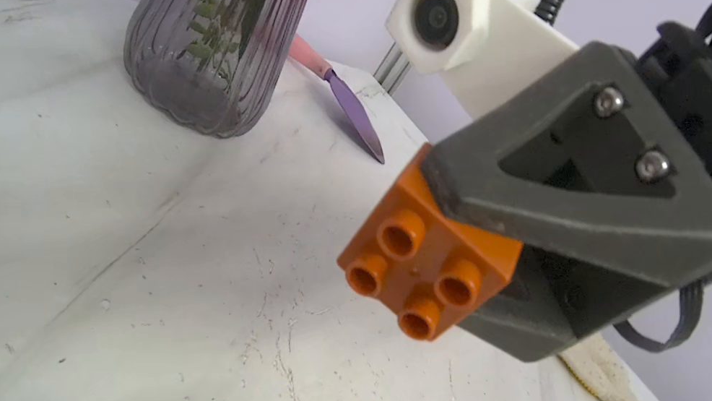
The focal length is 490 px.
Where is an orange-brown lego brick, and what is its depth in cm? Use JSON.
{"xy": [417, 261], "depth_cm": 11.1}
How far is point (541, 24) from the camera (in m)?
0.174
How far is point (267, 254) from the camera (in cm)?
31.1
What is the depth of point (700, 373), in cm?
61.7
